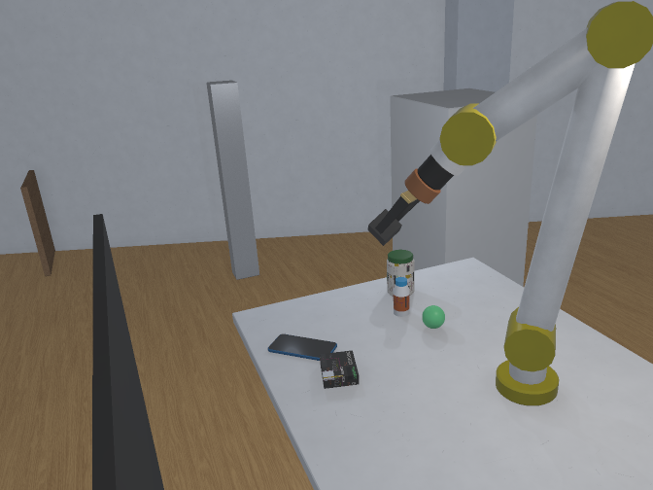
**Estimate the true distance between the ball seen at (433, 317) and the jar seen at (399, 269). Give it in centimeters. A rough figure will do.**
20cm

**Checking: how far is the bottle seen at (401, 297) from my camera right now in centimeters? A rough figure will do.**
139cm from the camera.

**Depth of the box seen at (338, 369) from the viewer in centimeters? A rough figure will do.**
Close to 117cm.

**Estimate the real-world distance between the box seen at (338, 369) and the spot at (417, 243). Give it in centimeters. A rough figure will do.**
About 154cm.

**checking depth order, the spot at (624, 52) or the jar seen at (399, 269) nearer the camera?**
It's the spot at (624, 52).

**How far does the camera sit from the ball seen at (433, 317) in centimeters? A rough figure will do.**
It's roughly 131cm from the lens.

